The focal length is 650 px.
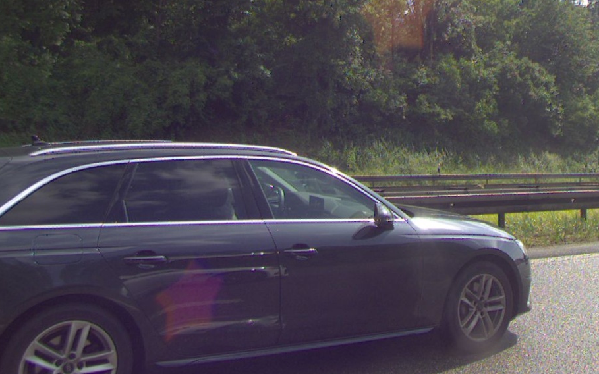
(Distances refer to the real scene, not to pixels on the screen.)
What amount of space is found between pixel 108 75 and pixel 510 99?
2960 centimetres

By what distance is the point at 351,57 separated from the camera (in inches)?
1657

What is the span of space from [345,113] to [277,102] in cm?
449

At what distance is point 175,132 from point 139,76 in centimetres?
337

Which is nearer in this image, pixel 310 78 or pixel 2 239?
pixel 2 239

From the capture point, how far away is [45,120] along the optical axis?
32.4 metres

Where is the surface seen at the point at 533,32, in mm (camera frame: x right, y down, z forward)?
(19486, -12363, 52593)

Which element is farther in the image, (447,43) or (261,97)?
(447,43)

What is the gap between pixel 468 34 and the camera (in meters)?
49.6

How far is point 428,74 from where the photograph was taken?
142 feet

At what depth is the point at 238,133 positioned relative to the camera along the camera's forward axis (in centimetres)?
3663

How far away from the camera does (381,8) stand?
4270 cm

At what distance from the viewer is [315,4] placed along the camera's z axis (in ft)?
126

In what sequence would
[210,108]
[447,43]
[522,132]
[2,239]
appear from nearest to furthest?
1. [2,239]
2. [210,108]
3. [522,132]
4. [447,43]

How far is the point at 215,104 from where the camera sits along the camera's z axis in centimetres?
3851

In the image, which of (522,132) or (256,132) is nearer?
(256,132)

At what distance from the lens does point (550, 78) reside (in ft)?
174

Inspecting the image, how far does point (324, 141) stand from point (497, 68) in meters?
17.1

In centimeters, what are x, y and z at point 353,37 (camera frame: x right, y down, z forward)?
(373, -999, 4422)

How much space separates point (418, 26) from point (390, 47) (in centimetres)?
895

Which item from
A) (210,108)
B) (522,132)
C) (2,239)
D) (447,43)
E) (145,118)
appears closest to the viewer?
(2,239)

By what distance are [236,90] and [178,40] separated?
171 inches

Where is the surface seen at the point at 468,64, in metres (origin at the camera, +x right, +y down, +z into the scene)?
(11.93, -8.36, 45.03)
